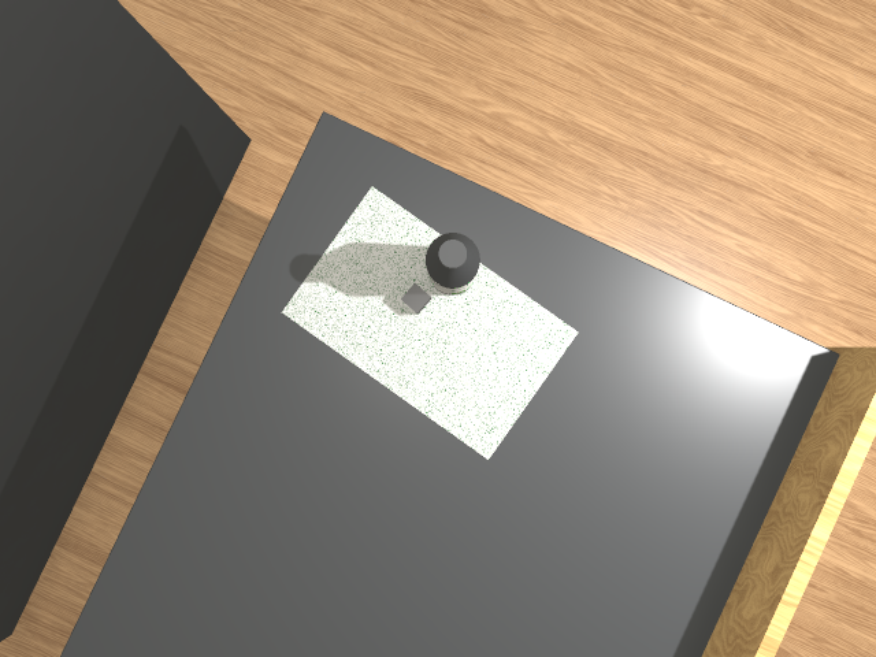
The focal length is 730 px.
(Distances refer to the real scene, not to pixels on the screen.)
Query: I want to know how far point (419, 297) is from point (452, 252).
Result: 16 centimetres
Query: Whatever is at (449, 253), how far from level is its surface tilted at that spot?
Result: 0 degrees
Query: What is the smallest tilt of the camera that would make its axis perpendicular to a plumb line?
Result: 88 degrees
